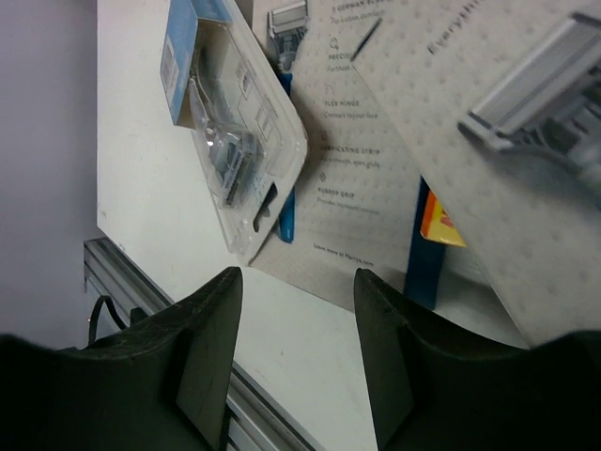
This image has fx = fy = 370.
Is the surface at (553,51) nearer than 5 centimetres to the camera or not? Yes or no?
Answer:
No.
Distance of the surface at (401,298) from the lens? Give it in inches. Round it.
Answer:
4 inches.
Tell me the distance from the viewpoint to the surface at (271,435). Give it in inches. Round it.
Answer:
11 inches.
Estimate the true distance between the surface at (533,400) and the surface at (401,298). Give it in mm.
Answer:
67 millimetres.
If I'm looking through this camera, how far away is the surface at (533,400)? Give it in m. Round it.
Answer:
0.04 metres.
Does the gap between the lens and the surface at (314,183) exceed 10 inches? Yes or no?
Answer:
No.
